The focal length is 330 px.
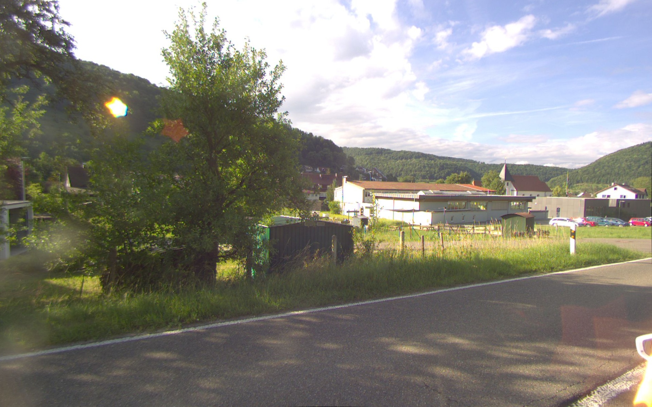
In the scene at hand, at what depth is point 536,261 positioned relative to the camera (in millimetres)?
8328

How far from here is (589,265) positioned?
28.1ft

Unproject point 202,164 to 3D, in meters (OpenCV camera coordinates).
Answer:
(-2.35, -0.74, 6.21)

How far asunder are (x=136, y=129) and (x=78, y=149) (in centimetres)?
112

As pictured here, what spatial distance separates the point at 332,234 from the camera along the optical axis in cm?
837

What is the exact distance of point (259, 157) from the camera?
26.1 ft

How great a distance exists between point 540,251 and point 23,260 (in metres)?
17.1

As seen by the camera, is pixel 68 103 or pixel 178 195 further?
pixel 68 103

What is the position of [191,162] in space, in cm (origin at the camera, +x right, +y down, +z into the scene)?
(-247, -76, 602)

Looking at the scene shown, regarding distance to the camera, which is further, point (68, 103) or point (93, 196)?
point (68, 103)

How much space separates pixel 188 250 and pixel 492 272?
20.3 feet

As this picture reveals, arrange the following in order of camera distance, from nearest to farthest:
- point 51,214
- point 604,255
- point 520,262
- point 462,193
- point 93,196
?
1. point 51,214
2. point 93,196
3. point 520,262
4. point 604,255
5. point 462,193

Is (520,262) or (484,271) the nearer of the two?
(484,271)

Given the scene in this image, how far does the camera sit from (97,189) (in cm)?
585

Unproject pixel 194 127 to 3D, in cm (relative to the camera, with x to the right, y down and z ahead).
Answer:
(-243, -137, 606)

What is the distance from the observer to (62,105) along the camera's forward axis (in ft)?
22.9

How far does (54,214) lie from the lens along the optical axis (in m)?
6.08

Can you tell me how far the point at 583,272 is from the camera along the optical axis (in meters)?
7.65

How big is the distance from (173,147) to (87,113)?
10.9 ft

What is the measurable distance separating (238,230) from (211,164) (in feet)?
4.48

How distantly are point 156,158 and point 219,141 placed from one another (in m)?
1.35

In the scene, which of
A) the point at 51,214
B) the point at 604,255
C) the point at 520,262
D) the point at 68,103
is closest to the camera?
the point at 51,214

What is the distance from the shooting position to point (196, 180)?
5857mm
